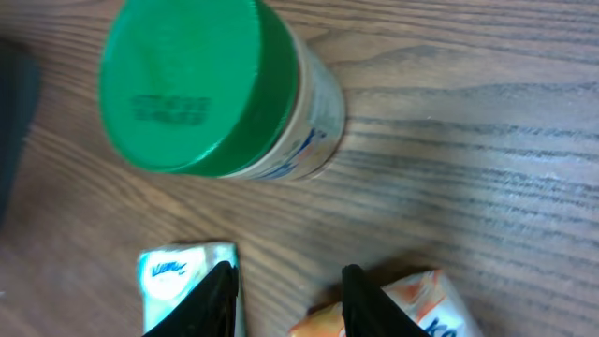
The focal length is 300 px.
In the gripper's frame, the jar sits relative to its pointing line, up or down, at 5 centimetres up.
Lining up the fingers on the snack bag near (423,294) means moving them 5 centimetres to the right and 3 centimetres down.
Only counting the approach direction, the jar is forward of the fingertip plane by 1 centimetre.
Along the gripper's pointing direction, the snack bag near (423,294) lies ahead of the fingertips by 2 centimetres.
